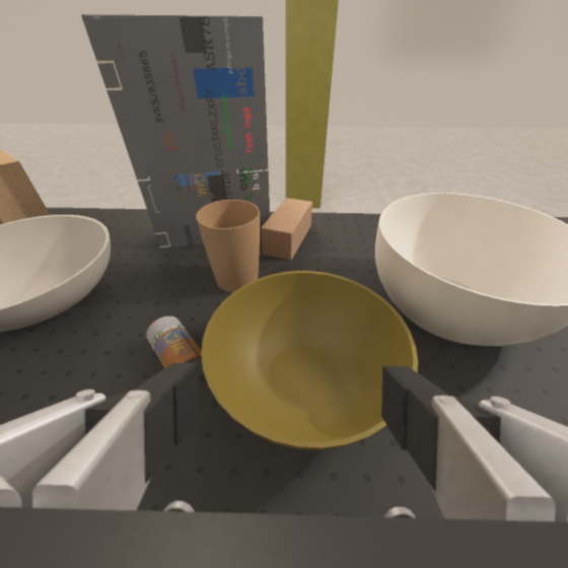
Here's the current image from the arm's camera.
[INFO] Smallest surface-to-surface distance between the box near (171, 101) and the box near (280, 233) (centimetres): 0.7 cm
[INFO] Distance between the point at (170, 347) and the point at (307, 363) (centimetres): 12.4 cm
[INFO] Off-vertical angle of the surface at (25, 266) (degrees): 54 degrees
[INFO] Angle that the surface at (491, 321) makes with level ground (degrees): 85 degrees
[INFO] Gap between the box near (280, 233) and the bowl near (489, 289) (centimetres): 10.9 cm
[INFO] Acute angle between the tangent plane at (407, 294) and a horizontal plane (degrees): 79 degrees
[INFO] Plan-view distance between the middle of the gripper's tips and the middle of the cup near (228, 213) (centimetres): 23.0 cm
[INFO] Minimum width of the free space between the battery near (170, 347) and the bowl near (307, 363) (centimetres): 1.9 cm
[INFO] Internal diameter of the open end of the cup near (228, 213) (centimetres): 6.5 cm
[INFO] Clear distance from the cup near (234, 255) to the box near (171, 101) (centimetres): 6.0 cm
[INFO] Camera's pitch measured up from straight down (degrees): 49 degrees
